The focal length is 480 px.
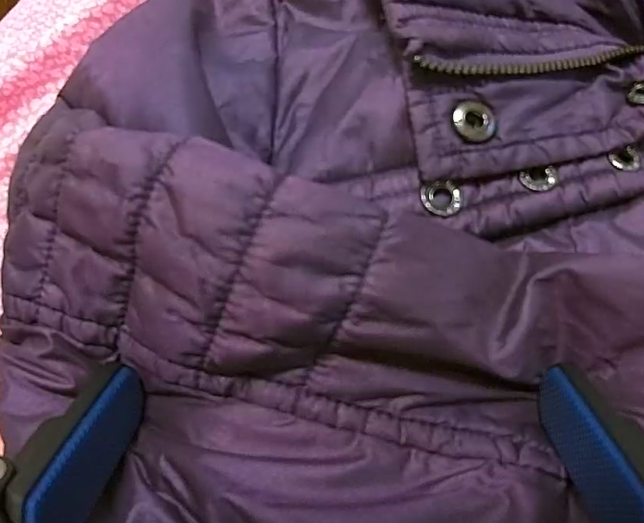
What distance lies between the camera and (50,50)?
212mm

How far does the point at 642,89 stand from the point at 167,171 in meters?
0.133

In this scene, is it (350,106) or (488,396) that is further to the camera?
(350,106)

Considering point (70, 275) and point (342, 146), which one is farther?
point (342, 146)

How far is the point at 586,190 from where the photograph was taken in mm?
107

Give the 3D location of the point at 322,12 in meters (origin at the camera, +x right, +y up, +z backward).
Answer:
(0.000, 0.084, -0.146)

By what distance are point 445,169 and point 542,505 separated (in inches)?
3.15

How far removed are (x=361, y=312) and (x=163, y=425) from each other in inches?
1.98

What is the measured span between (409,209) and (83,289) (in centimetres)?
7.9

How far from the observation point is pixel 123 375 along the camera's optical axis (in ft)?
0.312

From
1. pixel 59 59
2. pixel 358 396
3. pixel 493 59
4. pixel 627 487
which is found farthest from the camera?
pixel 59 59

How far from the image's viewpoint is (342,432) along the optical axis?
91 mm

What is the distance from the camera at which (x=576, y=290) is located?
0.095m

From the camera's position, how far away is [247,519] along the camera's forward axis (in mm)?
81

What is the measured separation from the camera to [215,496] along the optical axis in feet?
0.274

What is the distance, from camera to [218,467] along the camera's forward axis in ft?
0.286

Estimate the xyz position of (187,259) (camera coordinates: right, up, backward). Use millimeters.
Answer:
(-27, 0, -93)

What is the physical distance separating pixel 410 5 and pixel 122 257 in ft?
0.339

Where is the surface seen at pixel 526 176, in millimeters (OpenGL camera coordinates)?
(51, 21, -110)

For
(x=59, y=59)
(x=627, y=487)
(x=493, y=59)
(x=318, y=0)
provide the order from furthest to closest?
(x=59, y=59), (x=318, y=0), (x=493, y=59), (x=627, y=487)

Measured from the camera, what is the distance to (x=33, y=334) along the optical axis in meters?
0.099

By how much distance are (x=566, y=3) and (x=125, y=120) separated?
144mm

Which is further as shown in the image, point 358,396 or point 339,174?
point 339,174
